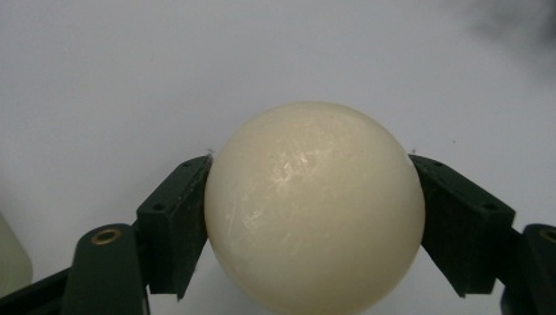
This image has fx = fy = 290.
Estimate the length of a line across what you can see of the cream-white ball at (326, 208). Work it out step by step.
Actual size ≈ 6.1 cm
Endpoints: (205, 208), (424, 208)
Apparent size = 424 - 205 = 219 px
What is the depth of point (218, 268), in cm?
14.9
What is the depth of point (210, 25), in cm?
22.9
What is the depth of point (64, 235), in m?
0.155
